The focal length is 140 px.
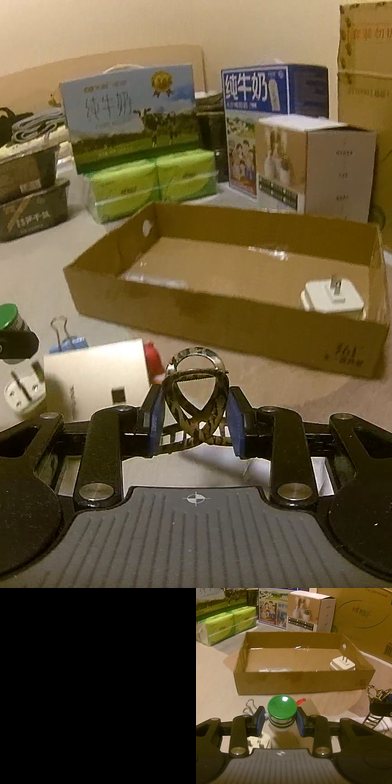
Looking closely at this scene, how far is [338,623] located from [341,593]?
0.124 metres

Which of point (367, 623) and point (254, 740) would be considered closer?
point (254, 740)

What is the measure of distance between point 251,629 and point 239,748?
0.612m

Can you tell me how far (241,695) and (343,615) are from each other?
0.462 metres

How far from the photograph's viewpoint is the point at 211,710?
0.263 meters

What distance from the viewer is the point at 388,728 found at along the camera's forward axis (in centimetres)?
26.6

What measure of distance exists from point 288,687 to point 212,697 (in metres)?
0.173

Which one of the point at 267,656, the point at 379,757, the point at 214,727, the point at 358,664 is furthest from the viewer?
the point at 267,656

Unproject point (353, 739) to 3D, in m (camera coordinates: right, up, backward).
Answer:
(0.034, -0.030, -0.072)

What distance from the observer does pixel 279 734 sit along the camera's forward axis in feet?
0.785

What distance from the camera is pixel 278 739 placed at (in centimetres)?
23.3

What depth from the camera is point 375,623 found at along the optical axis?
1.433 ft

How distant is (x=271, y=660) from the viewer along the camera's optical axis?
16.26 inches

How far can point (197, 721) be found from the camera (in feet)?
0.773

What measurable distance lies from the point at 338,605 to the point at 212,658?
49.3 cm

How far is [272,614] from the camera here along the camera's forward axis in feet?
1.951

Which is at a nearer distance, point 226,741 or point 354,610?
point 226,741

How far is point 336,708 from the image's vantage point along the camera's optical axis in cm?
30.6

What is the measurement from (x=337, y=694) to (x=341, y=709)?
45mm

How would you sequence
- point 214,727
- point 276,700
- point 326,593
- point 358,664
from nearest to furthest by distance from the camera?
point 214,727 < point 276,700 < point 358,664 < point 326,593

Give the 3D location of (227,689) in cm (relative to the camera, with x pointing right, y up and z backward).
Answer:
(-15.5, -1.0, -31.3)

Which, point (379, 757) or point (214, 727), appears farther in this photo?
point (214, 727)

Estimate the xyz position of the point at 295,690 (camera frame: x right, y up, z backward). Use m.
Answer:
(0.003, -0.010, -0.317)
